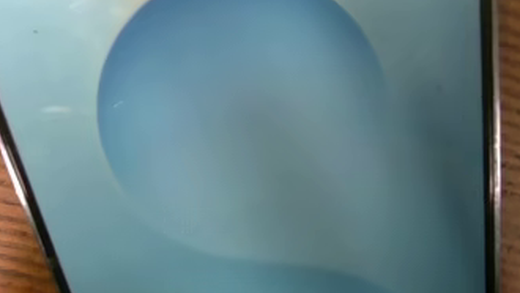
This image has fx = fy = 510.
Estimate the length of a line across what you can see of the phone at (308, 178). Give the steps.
True span ≈ 7.9 cm
Edge pixels: (13, 178), (497, 178)
Span in pixels = 497 - 13 = 484 px
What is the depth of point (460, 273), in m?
0.089
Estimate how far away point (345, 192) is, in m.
0.083
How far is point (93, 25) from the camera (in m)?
0.075
